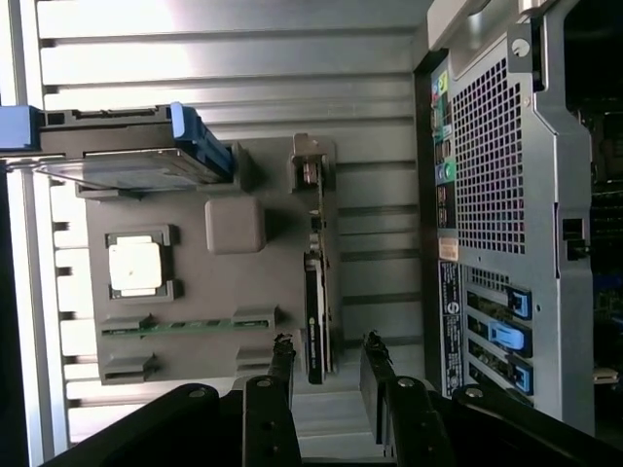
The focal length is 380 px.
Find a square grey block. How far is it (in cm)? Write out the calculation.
Location: (235, 218)
Edge pixels: (207, 227), (264, 222)
Size in pixels = √((264 − 207)² + (227 − 222)²) = 57 px
True size ≈ 2.9 cm
Depth = focal length × true size ÷ size in pixels = 380 × 2.9 ÷ 57 = 19.3 cm
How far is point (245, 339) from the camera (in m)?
0.333
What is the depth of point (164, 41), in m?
0.333
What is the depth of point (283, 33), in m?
0.335
